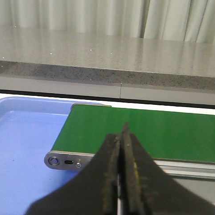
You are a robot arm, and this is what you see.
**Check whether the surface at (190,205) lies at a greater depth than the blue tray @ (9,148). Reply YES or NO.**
NO.

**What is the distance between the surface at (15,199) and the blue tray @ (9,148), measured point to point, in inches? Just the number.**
4.8

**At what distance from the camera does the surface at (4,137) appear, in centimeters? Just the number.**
44.4

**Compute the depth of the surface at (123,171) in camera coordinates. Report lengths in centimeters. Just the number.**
10.2

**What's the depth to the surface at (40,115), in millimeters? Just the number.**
527

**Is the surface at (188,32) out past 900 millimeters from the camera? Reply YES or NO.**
YES.

